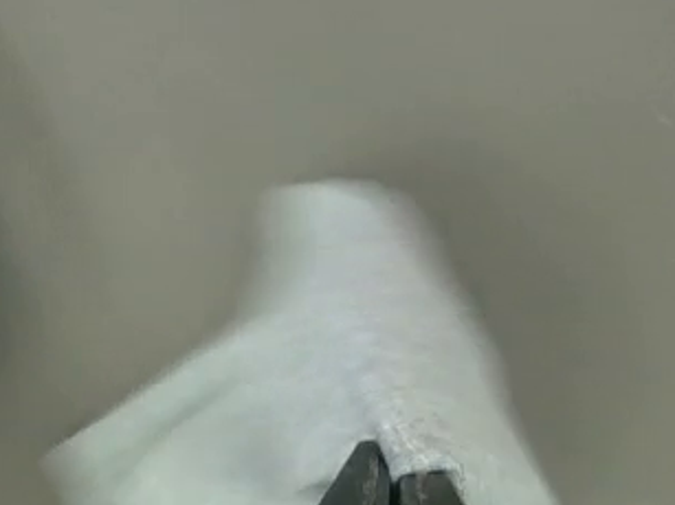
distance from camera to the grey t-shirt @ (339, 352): 408 millimeters
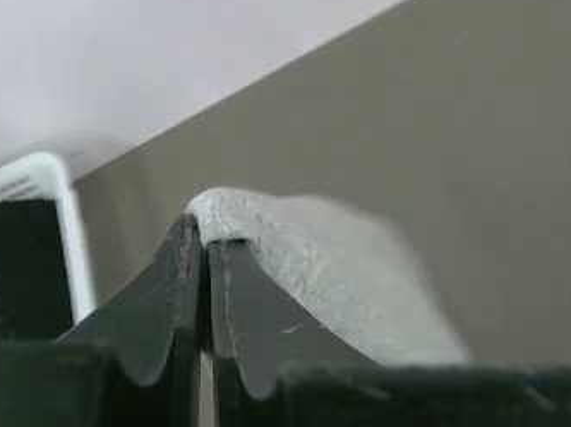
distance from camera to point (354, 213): 633 millimeters
